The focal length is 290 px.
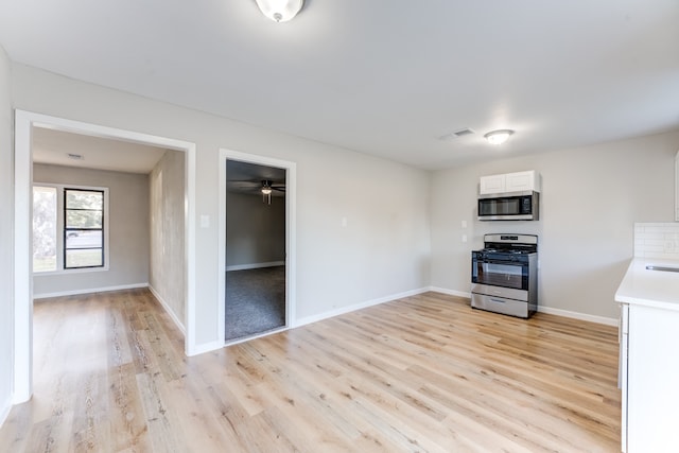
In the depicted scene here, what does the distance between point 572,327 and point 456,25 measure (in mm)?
3900

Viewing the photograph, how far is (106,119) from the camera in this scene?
2447 mm

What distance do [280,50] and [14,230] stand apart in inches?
89.4

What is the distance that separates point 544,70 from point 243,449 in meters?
3.23

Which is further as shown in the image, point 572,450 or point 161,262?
point 161,262

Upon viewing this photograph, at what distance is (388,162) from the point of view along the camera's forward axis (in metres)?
5.00

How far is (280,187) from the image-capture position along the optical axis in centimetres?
733

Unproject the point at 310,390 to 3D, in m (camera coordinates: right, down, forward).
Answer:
(-0.23, 1.30, 2.28)

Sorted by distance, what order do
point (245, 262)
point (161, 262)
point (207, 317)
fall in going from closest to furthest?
point (207, 317), point (161, 262), point (245, 262)

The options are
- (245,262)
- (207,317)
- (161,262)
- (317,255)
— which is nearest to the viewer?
(207,317)

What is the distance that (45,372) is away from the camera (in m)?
2.51

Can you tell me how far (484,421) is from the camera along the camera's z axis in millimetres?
1926

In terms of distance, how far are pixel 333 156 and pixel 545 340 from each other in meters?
3.44

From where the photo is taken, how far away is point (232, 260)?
8.91 m

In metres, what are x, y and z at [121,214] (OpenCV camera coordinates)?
(-4.46, -0.24, 5.93)

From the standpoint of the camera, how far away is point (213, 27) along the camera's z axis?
1704 millimetres

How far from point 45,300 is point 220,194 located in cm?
444

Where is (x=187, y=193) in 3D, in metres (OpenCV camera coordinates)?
(-1.54, -0.33, 2.92)

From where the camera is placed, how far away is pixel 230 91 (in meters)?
2.53

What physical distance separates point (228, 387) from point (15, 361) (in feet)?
4.87

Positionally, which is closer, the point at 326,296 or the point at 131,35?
the point at 131,35

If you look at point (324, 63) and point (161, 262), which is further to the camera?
point (161, 262)

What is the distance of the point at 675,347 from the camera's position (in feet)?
4.73
